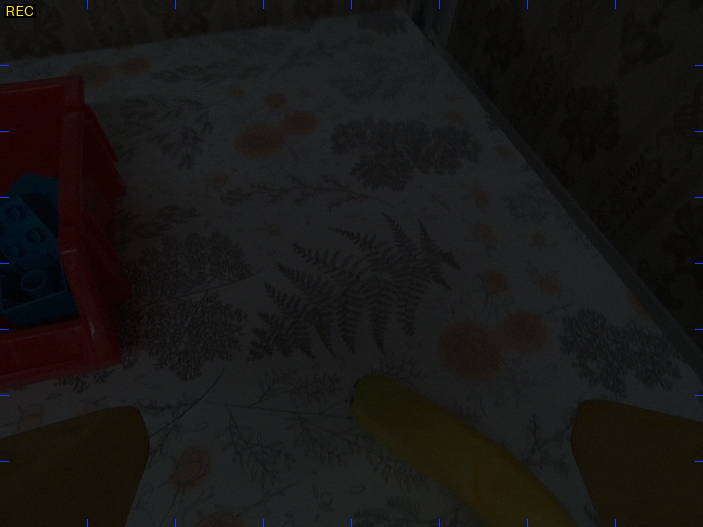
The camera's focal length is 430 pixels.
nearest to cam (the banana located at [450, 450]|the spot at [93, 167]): The banana located at [450, 450].
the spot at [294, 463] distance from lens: 0.231 m.
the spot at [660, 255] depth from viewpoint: 0.341 m.
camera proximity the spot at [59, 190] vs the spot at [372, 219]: The spot at [59, 190].
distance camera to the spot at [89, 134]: 0.263 m.
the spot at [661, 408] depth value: 0.260 m.
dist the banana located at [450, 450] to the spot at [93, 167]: 0.276 m.
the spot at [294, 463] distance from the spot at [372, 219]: 0.176 m.
